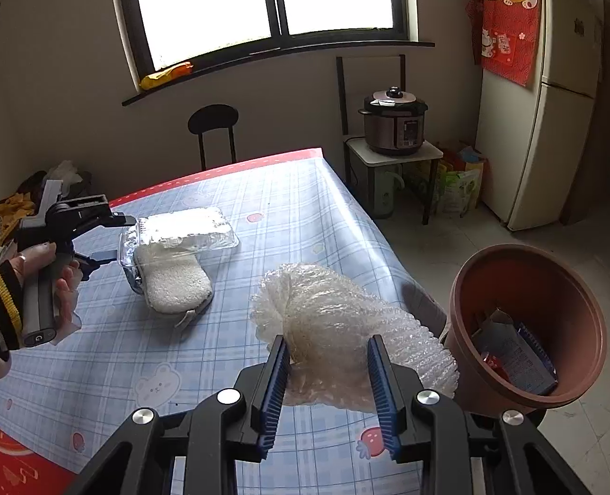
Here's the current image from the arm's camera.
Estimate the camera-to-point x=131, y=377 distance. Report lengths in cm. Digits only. 28.3
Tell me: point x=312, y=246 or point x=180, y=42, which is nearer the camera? point x=312, y=246
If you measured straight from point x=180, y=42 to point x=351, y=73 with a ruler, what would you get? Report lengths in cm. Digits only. 87.9
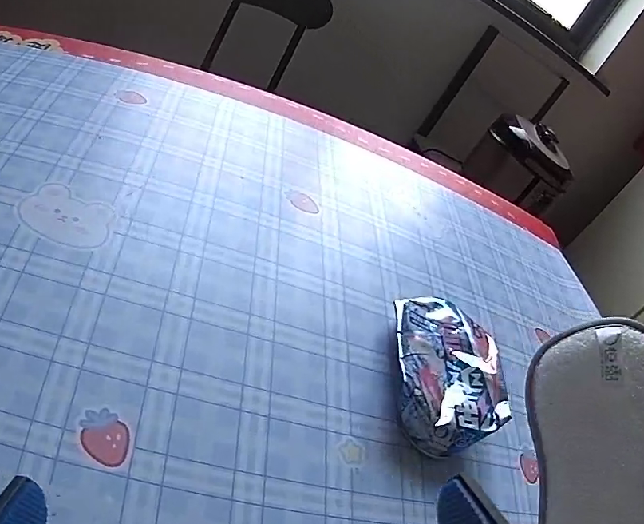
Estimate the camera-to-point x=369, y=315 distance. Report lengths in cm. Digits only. 34.7
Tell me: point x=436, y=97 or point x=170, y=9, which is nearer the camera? point x=170, y=9
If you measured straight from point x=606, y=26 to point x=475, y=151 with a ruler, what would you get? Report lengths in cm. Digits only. 79.4
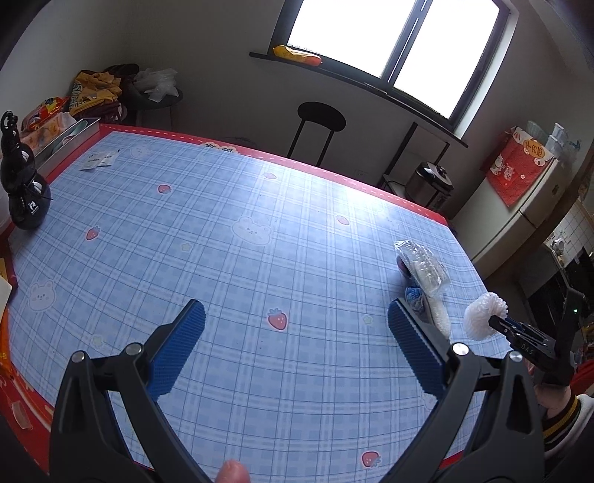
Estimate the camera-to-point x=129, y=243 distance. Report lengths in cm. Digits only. 27.3
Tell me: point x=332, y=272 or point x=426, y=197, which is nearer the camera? point x=332, y=272
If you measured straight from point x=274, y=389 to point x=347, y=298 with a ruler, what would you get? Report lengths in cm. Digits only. 17.4
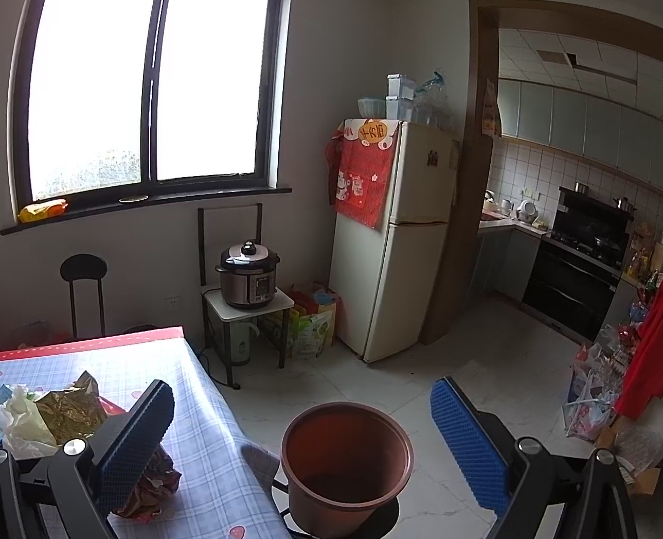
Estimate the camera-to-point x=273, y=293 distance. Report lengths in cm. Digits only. 151.1
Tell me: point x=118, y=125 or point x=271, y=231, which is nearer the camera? point x=118, y=125
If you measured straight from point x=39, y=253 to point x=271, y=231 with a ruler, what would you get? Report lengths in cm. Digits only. 128.1
